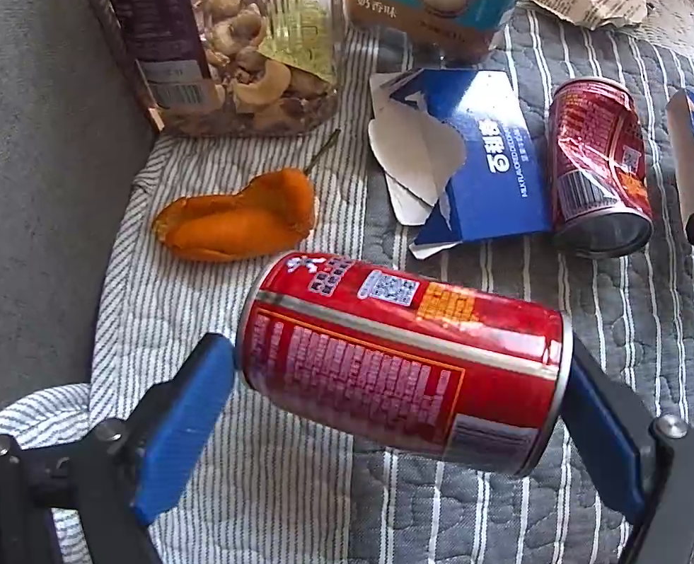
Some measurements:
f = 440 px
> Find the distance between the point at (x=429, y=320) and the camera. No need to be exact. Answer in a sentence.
The point at (x=429, y=320) lies at roughly 11 centimetres from the camera.
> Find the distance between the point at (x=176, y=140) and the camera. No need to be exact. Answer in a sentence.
The point at (x=176, y=140) lies at roughly 20 centimetres from the camera.
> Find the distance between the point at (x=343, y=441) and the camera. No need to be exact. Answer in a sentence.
The point at (x=343, y=441) lies at roughly 18 centimetres from the camera.
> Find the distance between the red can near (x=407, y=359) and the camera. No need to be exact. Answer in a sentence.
The red can near (x=407, y=359) lies at roughly 10 centimetres from the camera.
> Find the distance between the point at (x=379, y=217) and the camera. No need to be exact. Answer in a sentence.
The point at (x=379, y=217) lies at roughly 20 centimetres from the camera.
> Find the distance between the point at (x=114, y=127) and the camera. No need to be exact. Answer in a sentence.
The point at (x=114, y=127) lies at roughly 16 centimetres from the camera.
